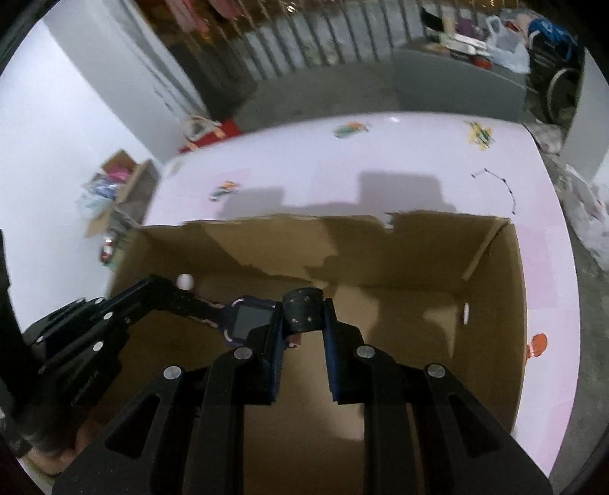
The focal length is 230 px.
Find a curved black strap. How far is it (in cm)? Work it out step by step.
Pixel: (305, 301)
Endpoints: (283, 313), (324, 307)
Size in pixels = sqrt((324 - 283)^2 + (313 - 307)^2) = 41 px
Physical size: about 1.8 cm
Distance from the camera = focal length * physical size / size in pixels = 230 * 1.8 / 41 = 10.1 cm
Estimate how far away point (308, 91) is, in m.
1.42
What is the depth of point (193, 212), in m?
0.36
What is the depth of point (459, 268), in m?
0.14
